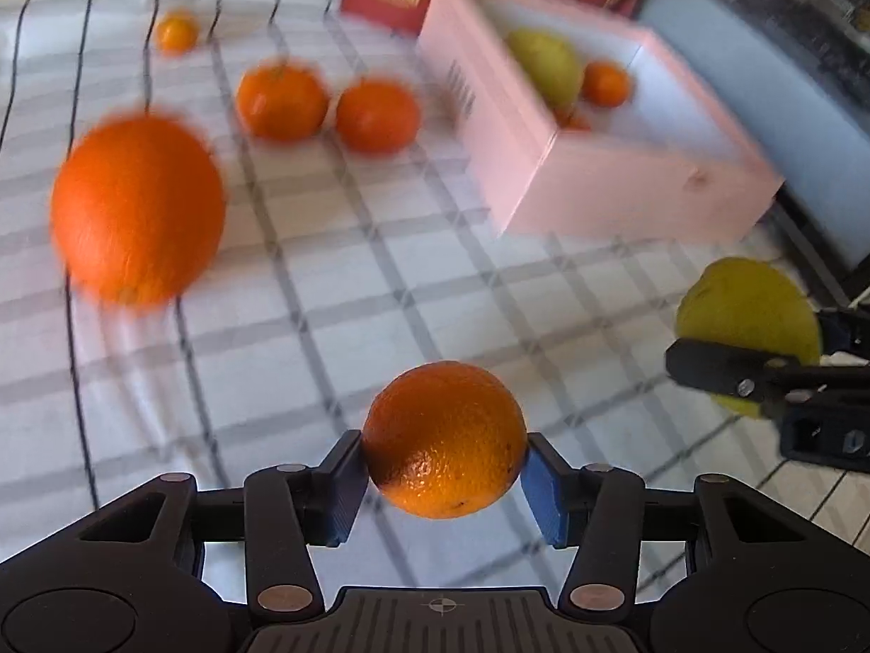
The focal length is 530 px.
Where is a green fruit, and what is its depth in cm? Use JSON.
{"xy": [546, 58], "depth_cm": 31.1}
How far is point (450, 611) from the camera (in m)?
0.058
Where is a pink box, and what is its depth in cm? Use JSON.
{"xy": [665, 163], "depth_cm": 25.1}
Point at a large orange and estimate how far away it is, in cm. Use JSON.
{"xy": [444, 429], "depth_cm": 12.7}
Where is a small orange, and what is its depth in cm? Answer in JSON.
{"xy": [283, 100], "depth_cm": 24.1}
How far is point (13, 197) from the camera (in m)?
0.194
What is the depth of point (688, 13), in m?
0.389
